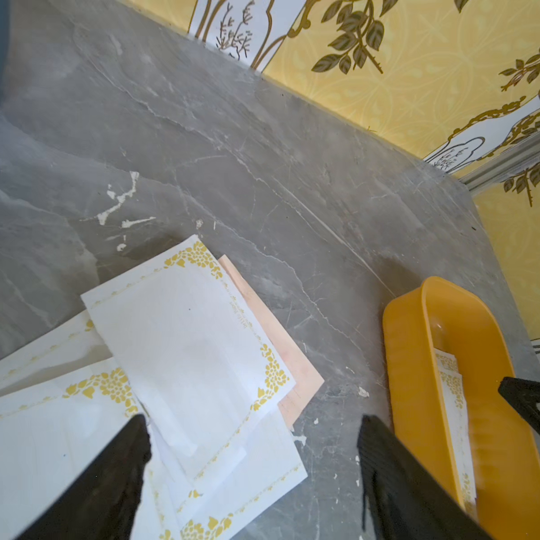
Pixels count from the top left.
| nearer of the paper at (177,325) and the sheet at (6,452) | The sheet. |
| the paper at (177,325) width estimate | 10 centimetres. |
